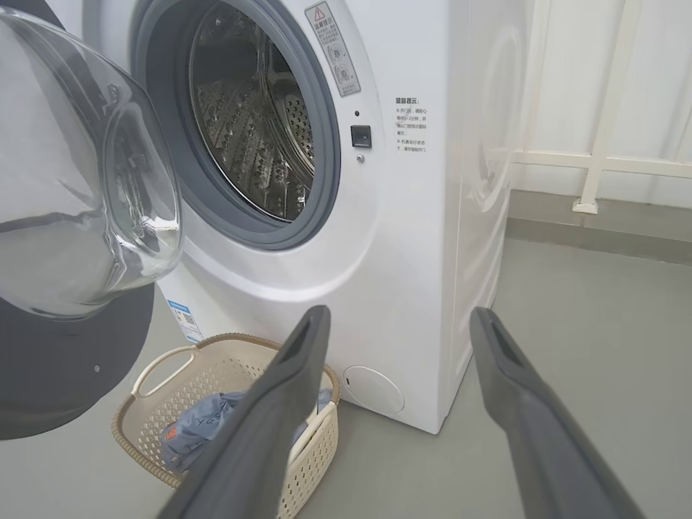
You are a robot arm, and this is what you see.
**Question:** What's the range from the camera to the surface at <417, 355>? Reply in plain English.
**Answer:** The surface at <417, 355> lies at roughly 456 mm from the camera.

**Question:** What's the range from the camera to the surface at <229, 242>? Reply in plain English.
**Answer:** The surface at <229, 242> lies at roughly 585 mm from the camera.

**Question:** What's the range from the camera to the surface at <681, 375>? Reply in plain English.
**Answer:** The surface at <681, 375> lies at roughly 565 mm from the camera.

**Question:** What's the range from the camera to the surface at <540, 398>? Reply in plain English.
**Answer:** The surface at <540, 398> lies at roughly 67 mm from the camera.

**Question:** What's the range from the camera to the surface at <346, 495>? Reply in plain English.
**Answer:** The surface at <346, 495> lies at roughly 491 mm from the camera.

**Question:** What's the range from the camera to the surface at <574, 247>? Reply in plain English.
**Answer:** The surface at <574, 247> lies at roughly 998 mm from the camera.

